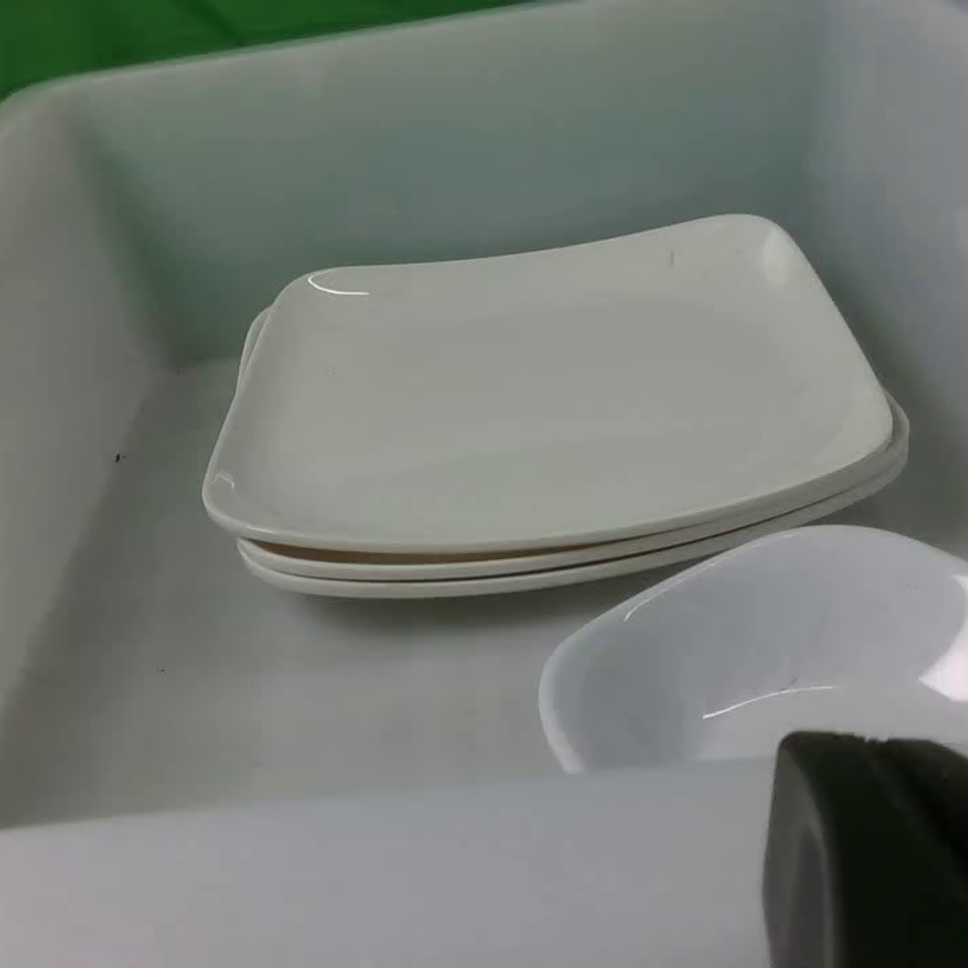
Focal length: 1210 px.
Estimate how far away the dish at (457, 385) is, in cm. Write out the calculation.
True size: about 22.9 cm
Edges: (218, 440), (859, 352)
Apparent size = sqrt((859 - 218)^2 + (440 - 352)^2) = 647 px
Depth = focal length * true size / apparent size = 1210 * 22.9 / 647 = 42.8 cm
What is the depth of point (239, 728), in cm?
37.1
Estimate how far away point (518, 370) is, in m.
0.48
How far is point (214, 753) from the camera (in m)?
0.36
